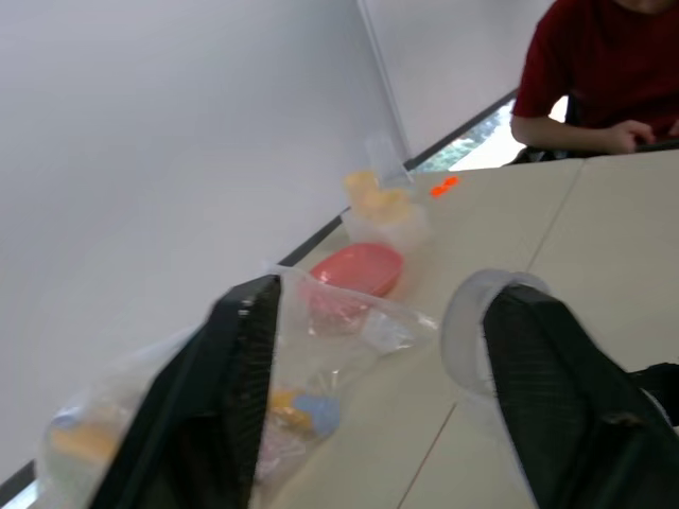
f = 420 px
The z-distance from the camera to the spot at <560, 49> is 94.2 cm.
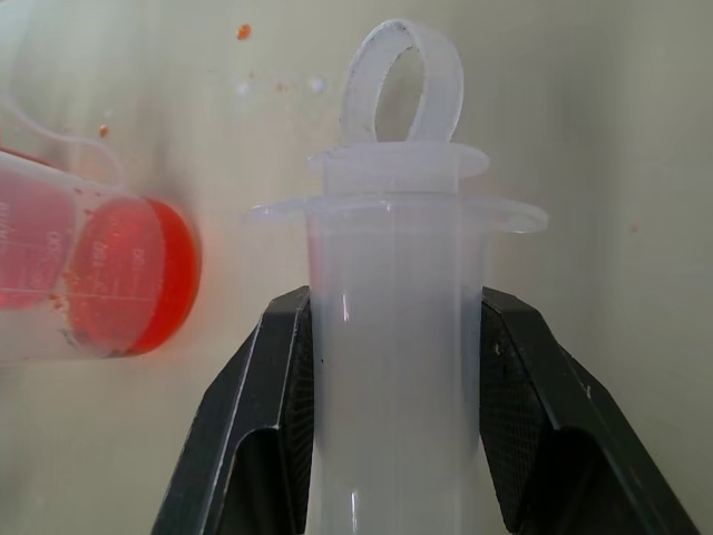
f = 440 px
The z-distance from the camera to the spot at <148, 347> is 17.5 cm.
